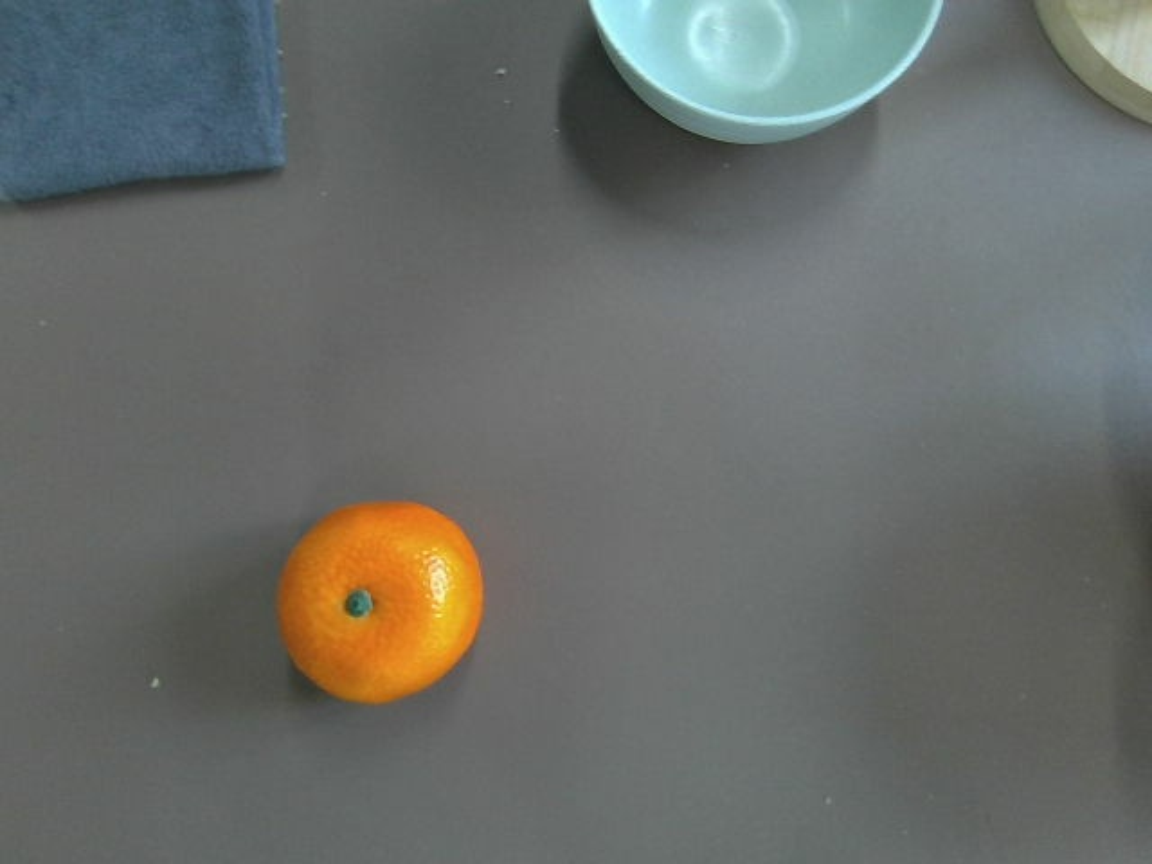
Quick check: the orange wider than 10 centimeters? Reply YES or NO.
Answer: NO
ok so the grey-blue cloth and the orange, which one is further away from the camera in this shot
Answer: I'd go with the grey-blue cloth.
Estimate the true distance between the grey-blue cloth at column 121, row 90 and the orange at column 382, row 585.
Answer: roughly 24.2 centimeters
